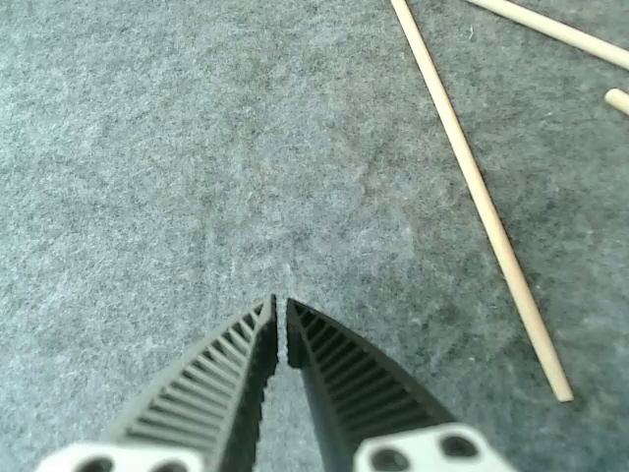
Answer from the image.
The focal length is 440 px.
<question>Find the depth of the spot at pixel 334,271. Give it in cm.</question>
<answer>Roughly 16.8 cm.</answer>
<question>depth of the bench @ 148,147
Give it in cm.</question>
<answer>Roughly 20.4 cm from the viewpoint.</answer>
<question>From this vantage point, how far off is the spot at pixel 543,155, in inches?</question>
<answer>I'd say 6.6 in.</answer>
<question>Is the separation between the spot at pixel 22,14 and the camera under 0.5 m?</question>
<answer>Yes</answer>
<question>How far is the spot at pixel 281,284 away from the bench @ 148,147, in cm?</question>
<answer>It's about 9.2 cm.</answer>
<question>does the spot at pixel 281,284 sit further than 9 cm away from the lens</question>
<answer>Yes</answer>
